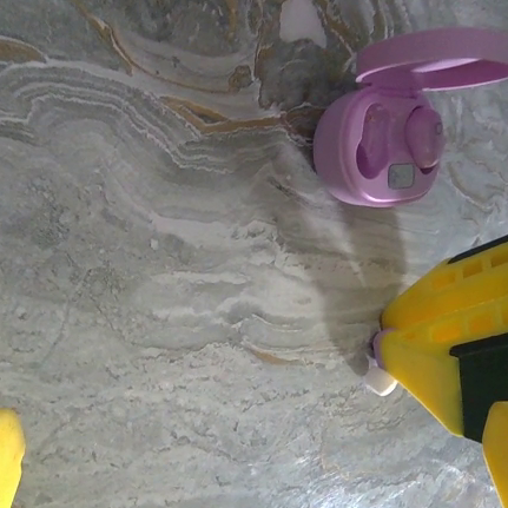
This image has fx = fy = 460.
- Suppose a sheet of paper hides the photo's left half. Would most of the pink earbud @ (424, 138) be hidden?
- no
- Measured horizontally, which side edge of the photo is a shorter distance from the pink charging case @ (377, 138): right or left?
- right
